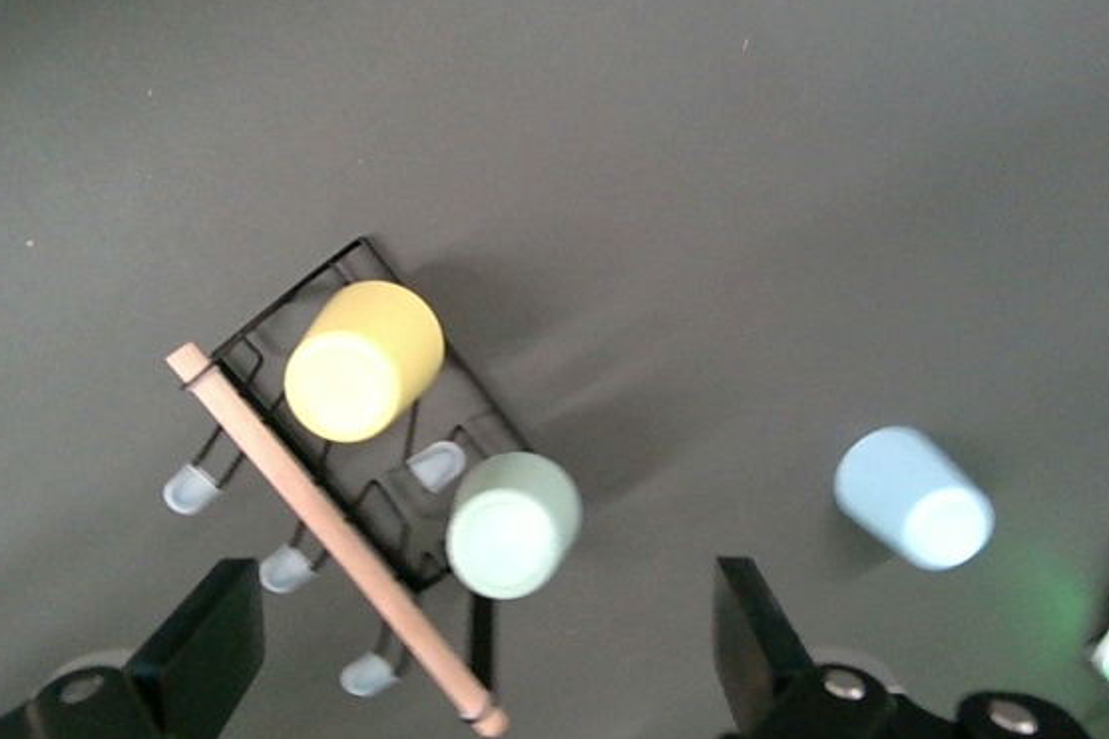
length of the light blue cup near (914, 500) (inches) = 4.1
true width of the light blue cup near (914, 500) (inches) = 2.8
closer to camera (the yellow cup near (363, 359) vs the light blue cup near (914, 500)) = yellow cup
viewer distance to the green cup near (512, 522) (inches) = 15.3
